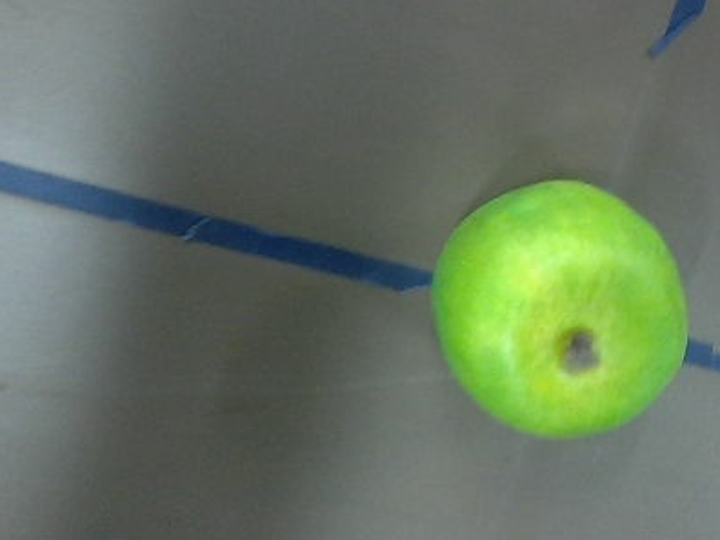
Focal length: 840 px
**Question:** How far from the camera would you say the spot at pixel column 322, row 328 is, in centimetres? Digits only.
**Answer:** 31.9

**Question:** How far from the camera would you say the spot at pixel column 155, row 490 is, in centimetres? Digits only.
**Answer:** 33.3

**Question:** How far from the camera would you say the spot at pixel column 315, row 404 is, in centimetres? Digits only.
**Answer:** 32.6

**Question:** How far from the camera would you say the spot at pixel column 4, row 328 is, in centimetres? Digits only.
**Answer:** 31.5

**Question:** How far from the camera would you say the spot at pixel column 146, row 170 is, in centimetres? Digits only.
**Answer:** 30.2

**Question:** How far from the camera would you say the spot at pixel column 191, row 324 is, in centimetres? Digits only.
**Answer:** 31.6

